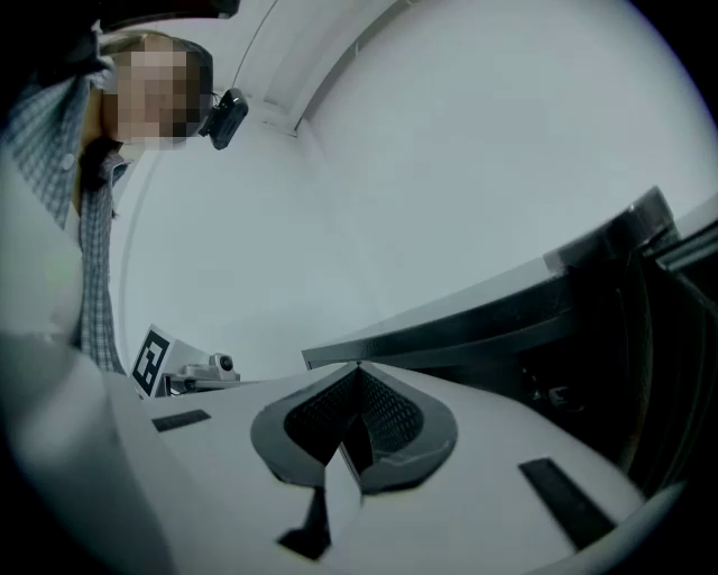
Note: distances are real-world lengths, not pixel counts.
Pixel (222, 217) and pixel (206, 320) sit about 40.3 centimeters from each other.
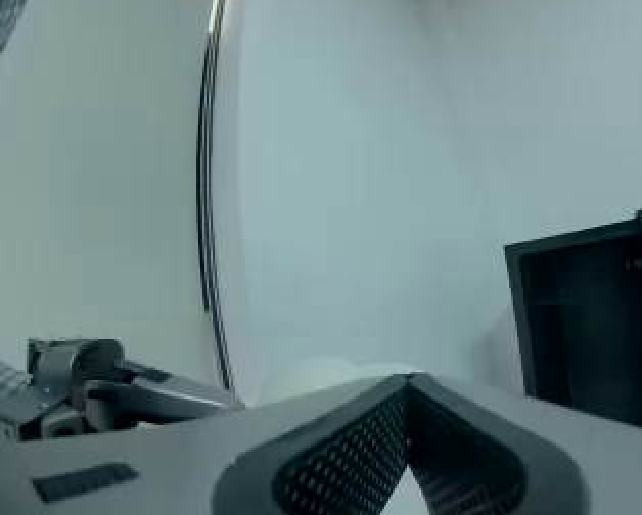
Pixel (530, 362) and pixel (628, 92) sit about 96.1 centimeters from each other.
